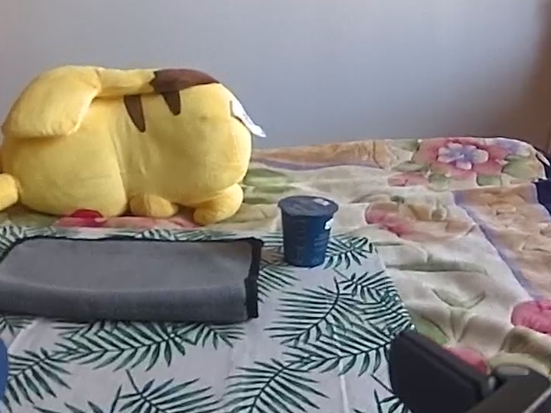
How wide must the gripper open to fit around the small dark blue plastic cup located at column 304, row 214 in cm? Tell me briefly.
Close to 5.2 cm.

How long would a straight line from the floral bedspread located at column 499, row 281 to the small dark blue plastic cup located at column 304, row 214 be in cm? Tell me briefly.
I'd say 25.4 cm.

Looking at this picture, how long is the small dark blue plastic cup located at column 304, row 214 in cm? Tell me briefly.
I'd guess 8.0 cm.

